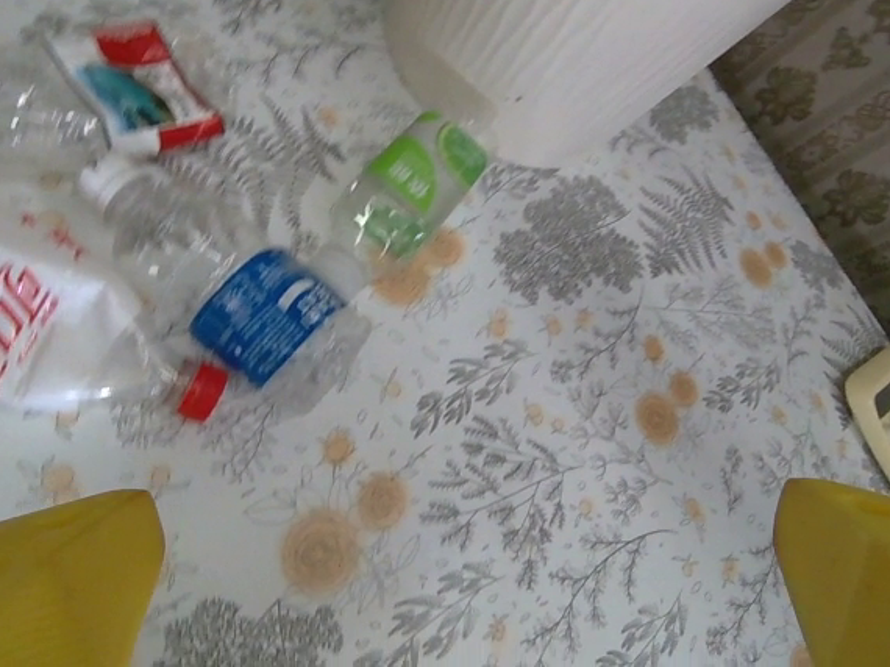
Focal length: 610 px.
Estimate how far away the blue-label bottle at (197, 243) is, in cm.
29.7
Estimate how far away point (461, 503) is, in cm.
35.8
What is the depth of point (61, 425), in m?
0.286
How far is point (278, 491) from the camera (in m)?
0.317
